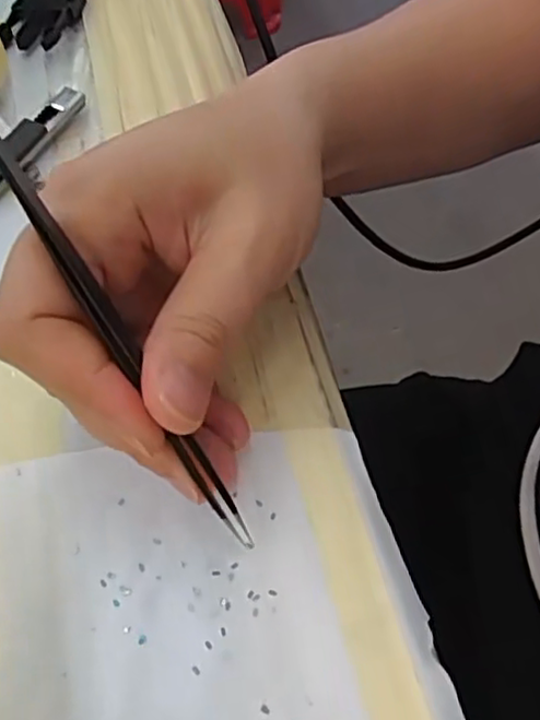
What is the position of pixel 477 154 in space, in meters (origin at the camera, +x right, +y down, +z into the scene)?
(0.094, -0.094, 0.340)

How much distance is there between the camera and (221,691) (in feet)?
0.570

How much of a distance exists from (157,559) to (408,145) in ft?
0.620

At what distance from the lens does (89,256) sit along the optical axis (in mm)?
173

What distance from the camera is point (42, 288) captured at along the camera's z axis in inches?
6.44

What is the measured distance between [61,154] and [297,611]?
0.653 feet

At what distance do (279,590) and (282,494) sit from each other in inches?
1.10

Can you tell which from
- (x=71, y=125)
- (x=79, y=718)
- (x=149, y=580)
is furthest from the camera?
(x=71, y=125)

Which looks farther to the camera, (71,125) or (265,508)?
(71,125)

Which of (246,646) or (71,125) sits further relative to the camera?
(71,125)

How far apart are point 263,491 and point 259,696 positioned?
0.180 ft

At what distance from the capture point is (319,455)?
21.4cm

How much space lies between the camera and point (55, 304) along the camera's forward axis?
165 mm

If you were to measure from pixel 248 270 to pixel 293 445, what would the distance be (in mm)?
59

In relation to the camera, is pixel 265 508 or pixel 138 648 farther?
pixel 265 508

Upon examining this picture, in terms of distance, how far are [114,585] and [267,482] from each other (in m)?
0.051

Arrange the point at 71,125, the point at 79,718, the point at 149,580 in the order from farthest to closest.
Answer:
1. the point at 71,125
2. the point at 149,580
3. the point at 79,718

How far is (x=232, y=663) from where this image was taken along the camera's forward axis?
0.177 metres

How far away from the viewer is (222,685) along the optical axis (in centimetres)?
17.4

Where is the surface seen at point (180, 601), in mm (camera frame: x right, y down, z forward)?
(-23, 63, 186)

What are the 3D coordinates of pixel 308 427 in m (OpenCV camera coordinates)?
(0.012, 0.021, 0.219)

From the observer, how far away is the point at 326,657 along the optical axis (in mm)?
179

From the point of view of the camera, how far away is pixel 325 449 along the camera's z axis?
21.5 centimetres
